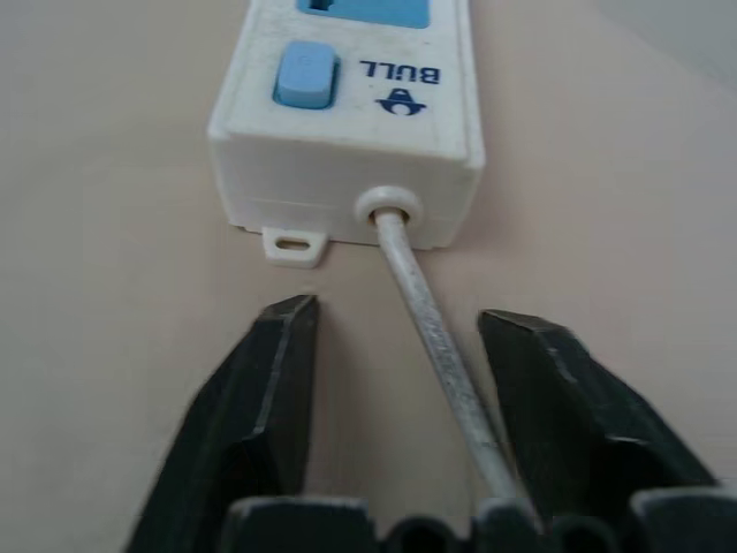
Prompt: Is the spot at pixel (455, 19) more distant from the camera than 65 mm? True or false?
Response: True

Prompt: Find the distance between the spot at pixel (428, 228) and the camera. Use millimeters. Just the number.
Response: 112

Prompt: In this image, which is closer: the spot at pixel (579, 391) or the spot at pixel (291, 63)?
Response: spot at pixel (579, 391)

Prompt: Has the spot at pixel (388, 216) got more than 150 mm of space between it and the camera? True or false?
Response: False

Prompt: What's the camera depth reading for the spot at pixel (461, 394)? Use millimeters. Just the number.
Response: 91

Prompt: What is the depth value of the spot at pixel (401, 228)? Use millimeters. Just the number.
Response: 108

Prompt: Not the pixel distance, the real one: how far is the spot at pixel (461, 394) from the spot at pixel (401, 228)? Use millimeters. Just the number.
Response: 40

